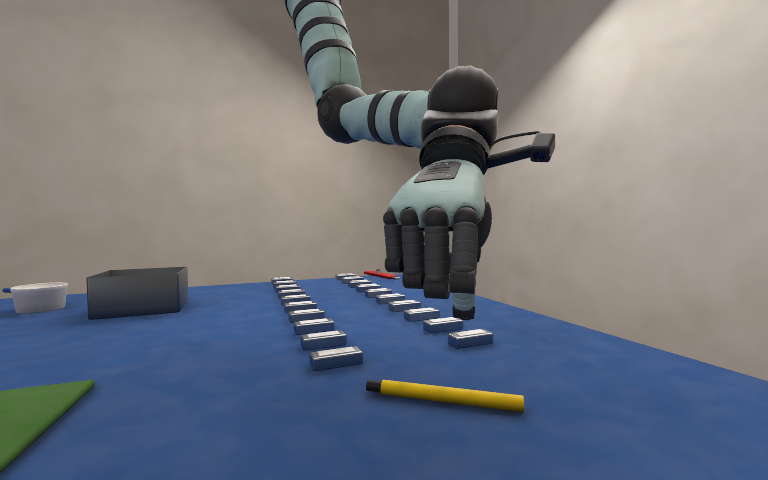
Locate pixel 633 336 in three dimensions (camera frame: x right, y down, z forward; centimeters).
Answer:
(115.4, 44.6, 165.6)

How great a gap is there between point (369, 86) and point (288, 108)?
70.0 centimetres

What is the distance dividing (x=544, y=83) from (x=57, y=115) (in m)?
2.980

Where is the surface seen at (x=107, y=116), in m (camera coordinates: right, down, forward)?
(-1.790, -0.799, 2.318)

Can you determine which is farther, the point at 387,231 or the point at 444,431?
the point at 444,431

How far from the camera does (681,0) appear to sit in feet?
4.738

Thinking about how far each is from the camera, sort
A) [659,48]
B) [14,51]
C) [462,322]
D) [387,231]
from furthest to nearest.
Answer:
1. [14,51]
2. [659,48]
3. [462,322]
4. [387,231]

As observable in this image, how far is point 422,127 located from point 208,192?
2.547 metres

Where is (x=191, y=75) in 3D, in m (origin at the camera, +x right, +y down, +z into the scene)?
(-1.335, -1.141, 2.483)

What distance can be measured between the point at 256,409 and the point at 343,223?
2561 mm

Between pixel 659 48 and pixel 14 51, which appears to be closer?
pixel 659 48

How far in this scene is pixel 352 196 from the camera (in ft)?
9.614

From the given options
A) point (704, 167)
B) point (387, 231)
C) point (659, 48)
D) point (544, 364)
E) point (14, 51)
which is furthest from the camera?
point (14, 51)

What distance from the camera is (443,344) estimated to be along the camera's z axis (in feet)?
1.887

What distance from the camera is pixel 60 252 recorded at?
2254 millimetres

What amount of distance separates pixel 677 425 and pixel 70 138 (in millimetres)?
3064

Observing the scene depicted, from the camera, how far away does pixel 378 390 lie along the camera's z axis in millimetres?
403

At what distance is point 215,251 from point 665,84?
272.5 cm

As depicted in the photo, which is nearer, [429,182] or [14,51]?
[429,182]

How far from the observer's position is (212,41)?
2.523 m

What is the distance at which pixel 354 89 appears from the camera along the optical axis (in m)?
0.598

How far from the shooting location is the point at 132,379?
45.4 cm

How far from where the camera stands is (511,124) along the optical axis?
93.41 inches
